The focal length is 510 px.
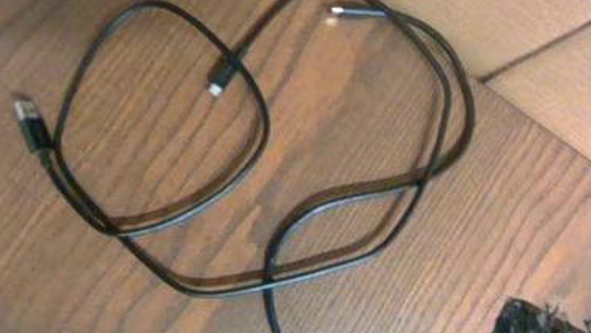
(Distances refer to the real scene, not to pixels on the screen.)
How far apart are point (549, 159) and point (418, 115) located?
91 mm

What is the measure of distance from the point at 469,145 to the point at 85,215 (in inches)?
9.78

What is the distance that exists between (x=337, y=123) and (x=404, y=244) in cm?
8.7

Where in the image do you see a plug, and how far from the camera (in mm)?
[30, 124], 295 mm

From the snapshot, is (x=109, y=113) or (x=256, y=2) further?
(x=256, y=2)

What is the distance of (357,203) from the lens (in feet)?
1.083

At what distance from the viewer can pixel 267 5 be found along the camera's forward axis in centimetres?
34.0

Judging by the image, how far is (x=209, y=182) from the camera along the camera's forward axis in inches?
12.40

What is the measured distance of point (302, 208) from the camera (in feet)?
1.061

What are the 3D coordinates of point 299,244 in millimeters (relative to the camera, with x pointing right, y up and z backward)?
(1, -48, -319)

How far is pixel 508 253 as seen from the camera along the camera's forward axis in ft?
1.126

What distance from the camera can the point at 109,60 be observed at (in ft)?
1.033

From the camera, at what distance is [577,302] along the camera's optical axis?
346 mm

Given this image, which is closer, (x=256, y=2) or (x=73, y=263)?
(x=73, y=263)

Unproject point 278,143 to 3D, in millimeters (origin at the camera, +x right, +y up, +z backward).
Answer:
(-11, 14, -327)

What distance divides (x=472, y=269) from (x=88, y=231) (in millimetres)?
240

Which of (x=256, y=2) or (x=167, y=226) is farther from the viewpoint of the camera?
(x=256, y=2)

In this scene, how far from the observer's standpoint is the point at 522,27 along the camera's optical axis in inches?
11.97

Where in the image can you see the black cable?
(264,129)
